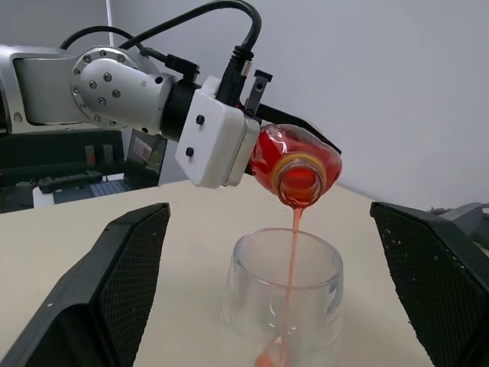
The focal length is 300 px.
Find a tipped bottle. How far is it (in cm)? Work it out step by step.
Position in the image: (294, 164)
Opposite edges: (257, 140), (328, 190)
Size in pixels = sqrt((328 - 257)^2 + (190 - 140)^2) = 87 px
True size: about 5.1 cm
Depth = focal length * true size / size in pixels = 300 * 5.1 / 87 = 17.6 cm
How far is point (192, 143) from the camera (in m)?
0.18
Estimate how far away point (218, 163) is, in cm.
16.8
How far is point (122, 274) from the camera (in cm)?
6.5
